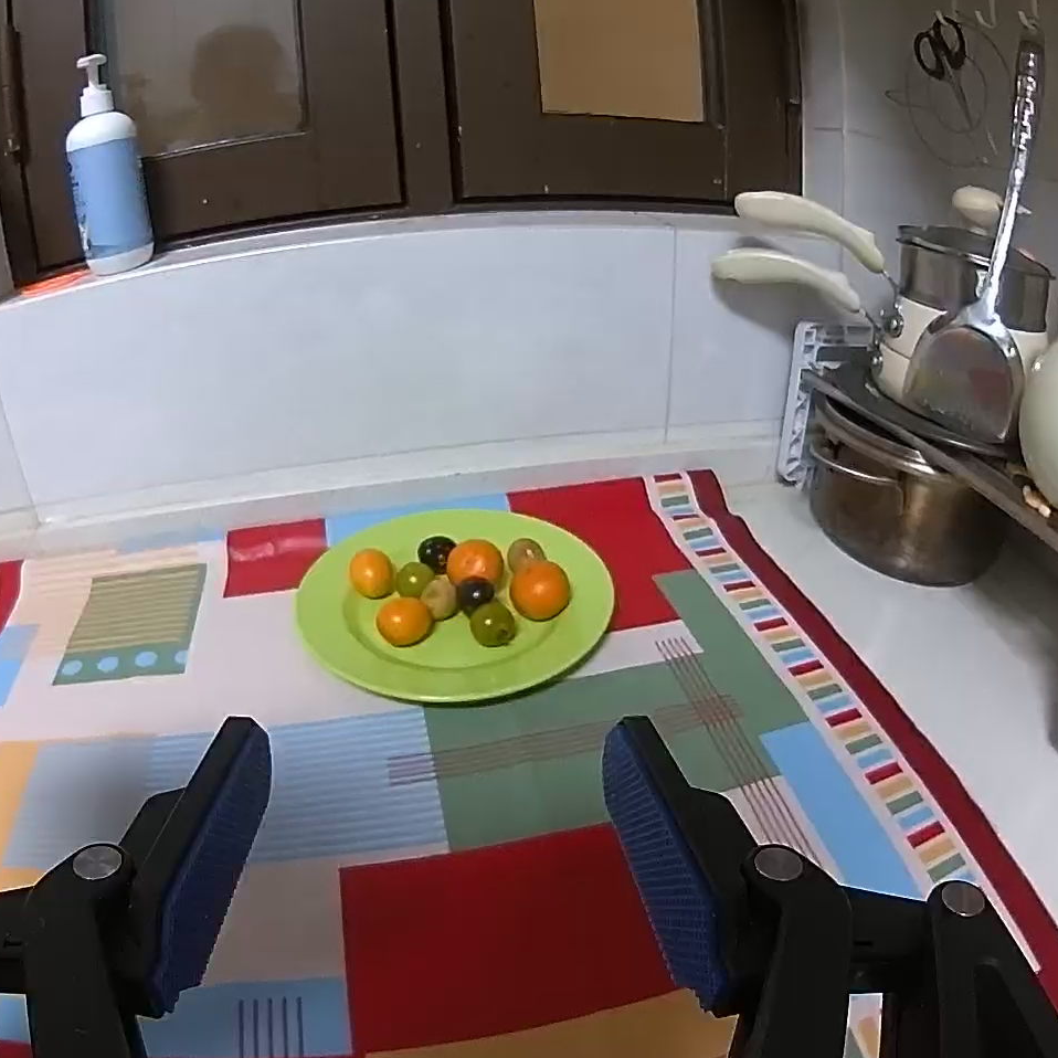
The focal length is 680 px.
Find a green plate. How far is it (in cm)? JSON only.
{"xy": [571, 648], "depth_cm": 39.9}
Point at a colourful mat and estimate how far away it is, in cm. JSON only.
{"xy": [494, 947], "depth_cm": 25.8}
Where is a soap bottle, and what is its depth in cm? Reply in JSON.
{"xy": [109, 173], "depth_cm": 41.1}
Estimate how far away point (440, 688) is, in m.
0.381
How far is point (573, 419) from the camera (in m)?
0.565
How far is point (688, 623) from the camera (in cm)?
43.6
